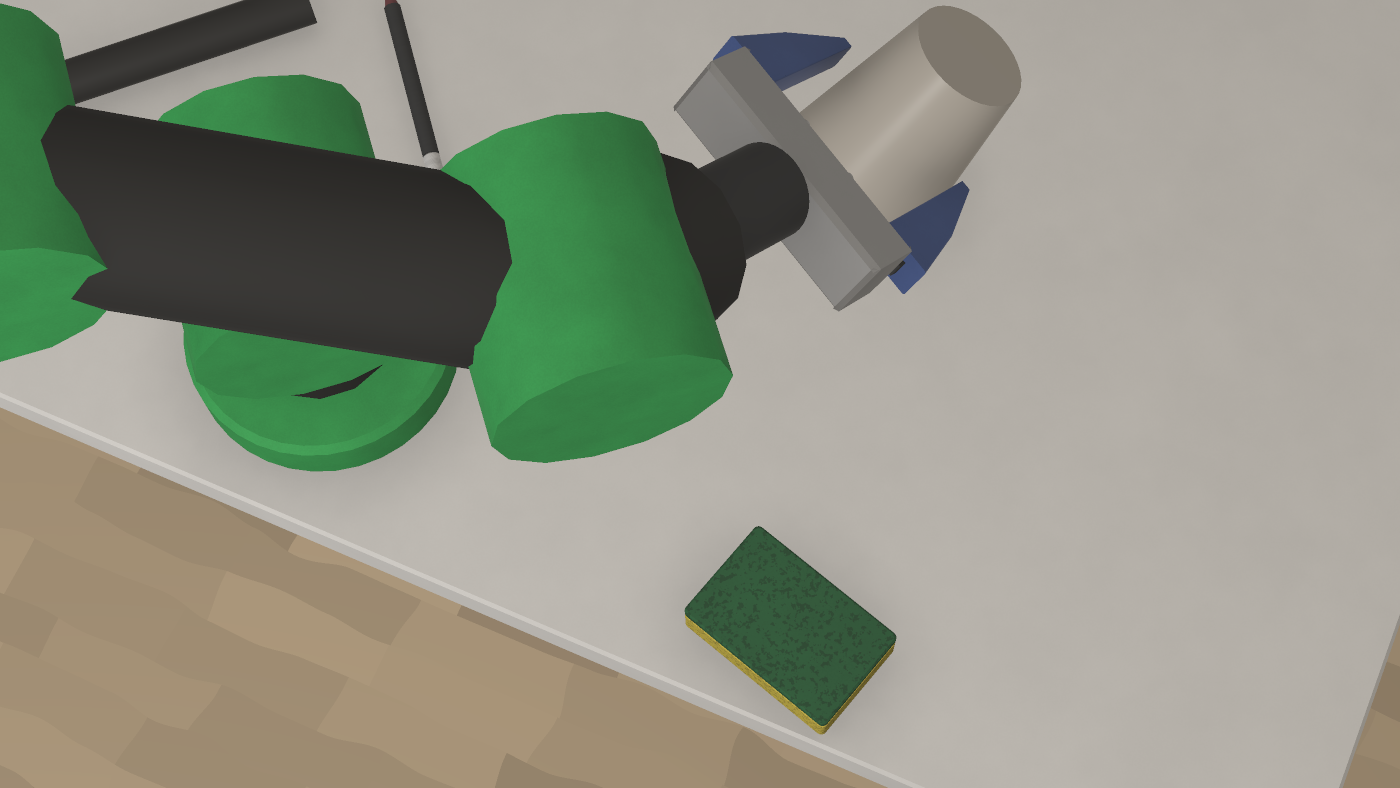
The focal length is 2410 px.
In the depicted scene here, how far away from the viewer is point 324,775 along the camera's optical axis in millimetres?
2112

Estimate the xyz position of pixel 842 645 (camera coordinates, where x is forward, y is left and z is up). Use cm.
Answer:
(120.7, -7.2, -12.6)

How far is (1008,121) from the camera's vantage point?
1334mm

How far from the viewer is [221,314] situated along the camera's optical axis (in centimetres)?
101.9

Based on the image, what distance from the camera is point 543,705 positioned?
213.0cm

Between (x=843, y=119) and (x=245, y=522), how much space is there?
3.607 feet

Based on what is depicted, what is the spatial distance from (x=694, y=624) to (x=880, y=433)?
14.8cm

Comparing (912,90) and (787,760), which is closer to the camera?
(912,90)

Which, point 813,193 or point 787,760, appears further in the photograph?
point 787,760

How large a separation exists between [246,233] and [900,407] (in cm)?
41.3

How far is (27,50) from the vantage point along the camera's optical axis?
1.009 m

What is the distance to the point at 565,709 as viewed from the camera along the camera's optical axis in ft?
6.983

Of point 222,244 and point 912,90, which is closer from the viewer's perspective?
point 222,244

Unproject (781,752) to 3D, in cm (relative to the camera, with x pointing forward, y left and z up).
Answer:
(211.3, -7.2, -31.5)

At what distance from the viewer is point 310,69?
135.1 cm

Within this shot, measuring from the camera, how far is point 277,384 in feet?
3.827

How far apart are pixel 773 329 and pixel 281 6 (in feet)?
1.081
